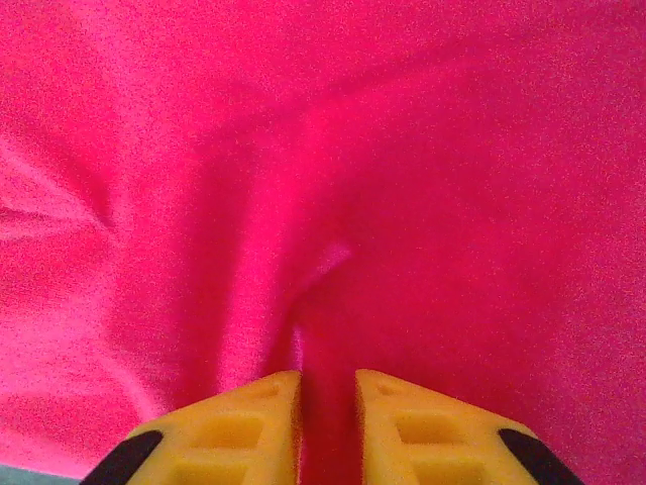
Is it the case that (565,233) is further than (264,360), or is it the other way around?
(264,360)

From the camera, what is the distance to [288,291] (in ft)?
0.32

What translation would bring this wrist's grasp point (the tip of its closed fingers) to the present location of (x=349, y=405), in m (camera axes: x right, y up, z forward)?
(0.005, -0.006, 0.004)

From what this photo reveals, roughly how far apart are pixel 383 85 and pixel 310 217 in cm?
3.3

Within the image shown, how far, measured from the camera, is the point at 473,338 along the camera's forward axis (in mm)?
91

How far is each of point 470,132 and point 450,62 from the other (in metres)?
0.01

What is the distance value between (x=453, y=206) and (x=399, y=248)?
0.01 m

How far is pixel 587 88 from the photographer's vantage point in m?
0.07

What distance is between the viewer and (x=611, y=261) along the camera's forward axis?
0.264ft

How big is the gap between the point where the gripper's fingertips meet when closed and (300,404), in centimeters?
0.8

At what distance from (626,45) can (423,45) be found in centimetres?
3.5

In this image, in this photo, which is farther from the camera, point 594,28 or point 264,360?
point 264,360

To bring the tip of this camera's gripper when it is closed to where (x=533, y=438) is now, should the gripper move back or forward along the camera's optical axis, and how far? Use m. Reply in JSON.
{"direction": "back", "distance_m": 0.032}

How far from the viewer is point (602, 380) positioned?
8.6 centimetres

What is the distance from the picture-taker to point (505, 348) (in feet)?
0.29

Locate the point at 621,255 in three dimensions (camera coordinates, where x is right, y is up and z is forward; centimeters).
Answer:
(6.0, -0.3, 8.0)

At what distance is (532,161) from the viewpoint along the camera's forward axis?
0.08m

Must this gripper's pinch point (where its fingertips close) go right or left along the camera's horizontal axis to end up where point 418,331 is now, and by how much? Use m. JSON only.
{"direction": "right", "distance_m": 0.021}

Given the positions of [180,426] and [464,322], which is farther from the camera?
[464,322]

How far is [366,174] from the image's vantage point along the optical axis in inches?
3.49

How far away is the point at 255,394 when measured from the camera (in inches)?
3.05

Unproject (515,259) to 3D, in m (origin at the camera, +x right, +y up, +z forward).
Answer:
(0.041, -0.004, 0.085)

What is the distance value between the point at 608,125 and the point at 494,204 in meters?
0.02

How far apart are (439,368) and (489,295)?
0.070 ft

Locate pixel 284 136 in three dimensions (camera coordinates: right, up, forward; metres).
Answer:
(-0.010, 0.023, 0.090)
